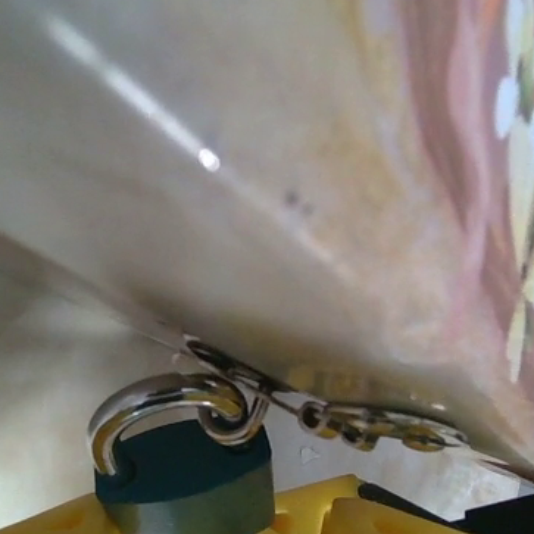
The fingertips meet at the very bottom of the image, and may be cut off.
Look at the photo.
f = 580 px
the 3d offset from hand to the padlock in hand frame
0.7 cm to the left, 1.3 cm up, 0.6 cm back
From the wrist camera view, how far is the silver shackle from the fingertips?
About 1.9 cm
